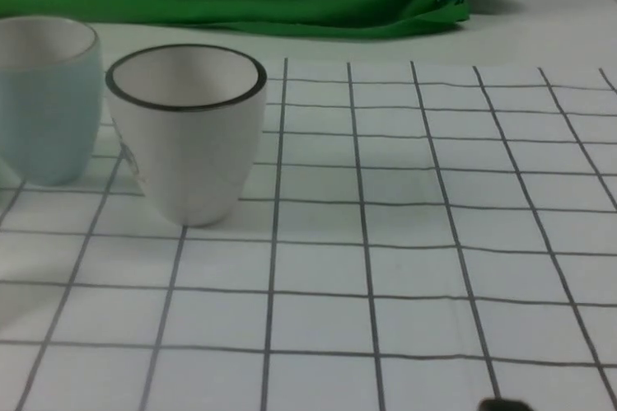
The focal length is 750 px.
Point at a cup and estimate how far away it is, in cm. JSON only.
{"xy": [33, 92], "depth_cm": 37.0}
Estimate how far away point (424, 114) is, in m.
0.51
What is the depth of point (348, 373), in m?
0.32
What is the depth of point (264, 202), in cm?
41.8
